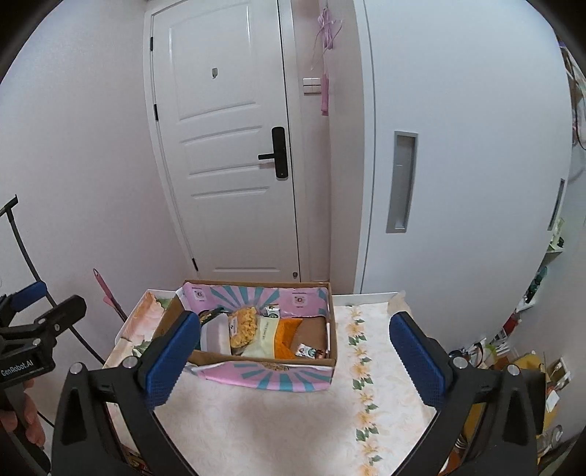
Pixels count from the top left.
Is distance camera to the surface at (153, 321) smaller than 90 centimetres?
Yes.
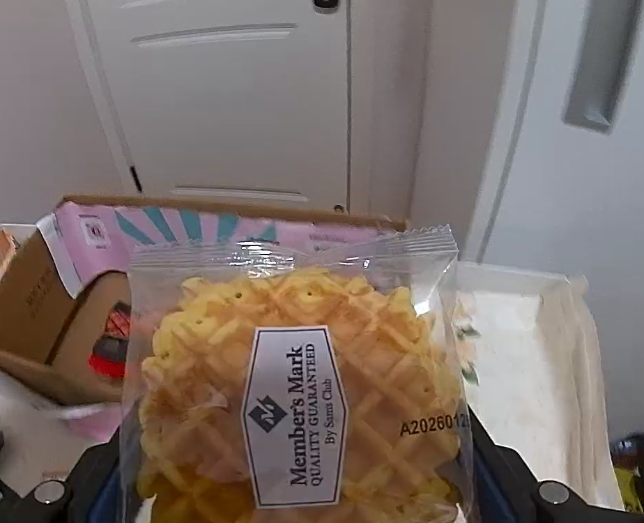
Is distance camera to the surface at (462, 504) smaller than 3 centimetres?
No.
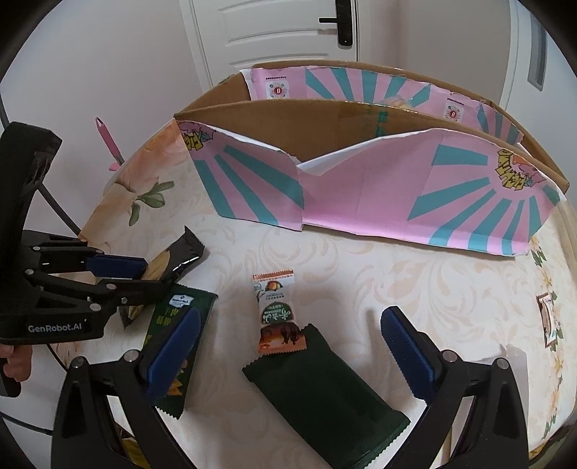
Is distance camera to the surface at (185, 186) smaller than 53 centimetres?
Yes.
